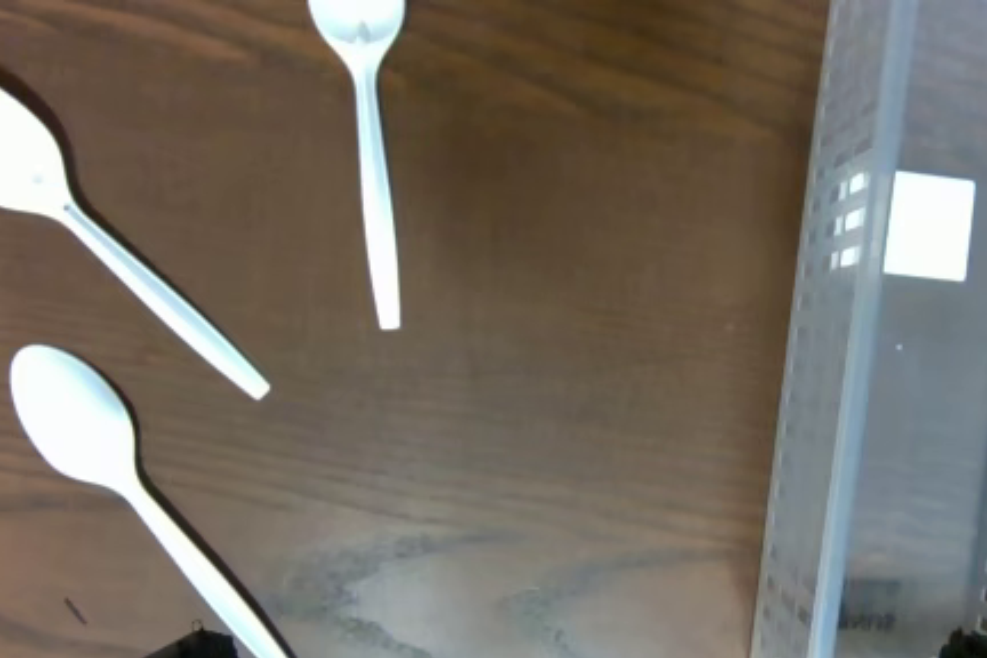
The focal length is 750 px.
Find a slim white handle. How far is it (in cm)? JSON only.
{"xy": [151, 289], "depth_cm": 29.6}
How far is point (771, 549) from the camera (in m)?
0.327
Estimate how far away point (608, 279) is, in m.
0.319
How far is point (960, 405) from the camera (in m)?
0.341
